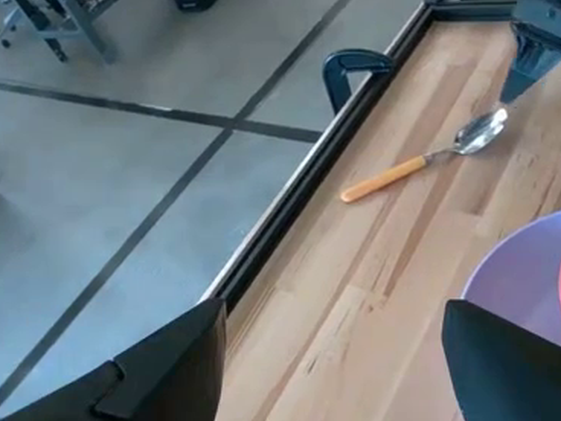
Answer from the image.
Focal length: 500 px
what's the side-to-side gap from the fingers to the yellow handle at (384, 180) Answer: Right by 0.079 m.
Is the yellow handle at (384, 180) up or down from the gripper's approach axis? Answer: Down.
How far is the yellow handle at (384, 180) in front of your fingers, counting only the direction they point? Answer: 0.428 m.
